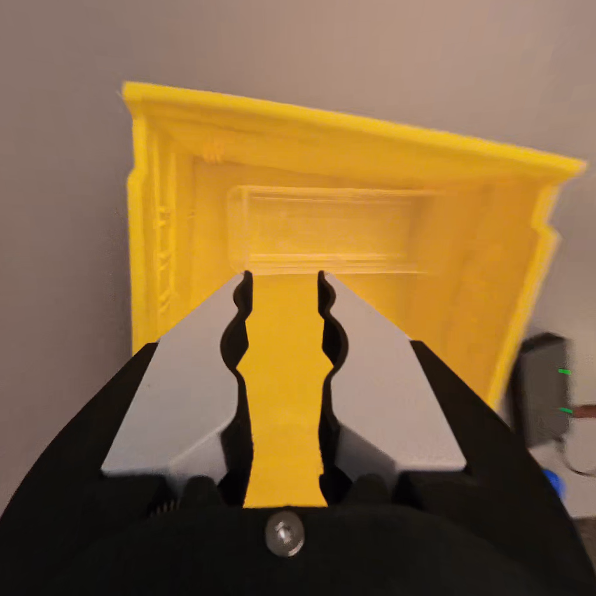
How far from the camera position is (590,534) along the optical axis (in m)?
1.58

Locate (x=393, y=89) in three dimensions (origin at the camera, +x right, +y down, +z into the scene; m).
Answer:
(0.068, -0.149, 0.241)

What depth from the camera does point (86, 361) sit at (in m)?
0.26

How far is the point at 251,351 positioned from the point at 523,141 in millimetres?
280

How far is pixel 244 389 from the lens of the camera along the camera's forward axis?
8.0cm

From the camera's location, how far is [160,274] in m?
0.17

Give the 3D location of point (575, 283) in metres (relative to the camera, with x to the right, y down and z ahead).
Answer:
(0.283, -0.014, 0.346)

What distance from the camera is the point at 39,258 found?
23.1 cm

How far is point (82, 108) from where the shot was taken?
212 mm

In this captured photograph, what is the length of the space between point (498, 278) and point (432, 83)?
151 mm

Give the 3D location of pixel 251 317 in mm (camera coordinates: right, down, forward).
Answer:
(-38, 16, 268)

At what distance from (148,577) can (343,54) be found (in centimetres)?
28.0

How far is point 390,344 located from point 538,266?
14.1cm

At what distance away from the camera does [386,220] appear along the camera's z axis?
0.27 meters

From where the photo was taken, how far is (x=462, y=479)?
62 millimetres

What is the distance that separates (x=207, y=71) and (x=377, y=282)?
0.19m

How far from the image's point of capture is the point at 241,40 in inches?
8.54

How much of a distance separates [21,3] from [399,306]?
0.32 m
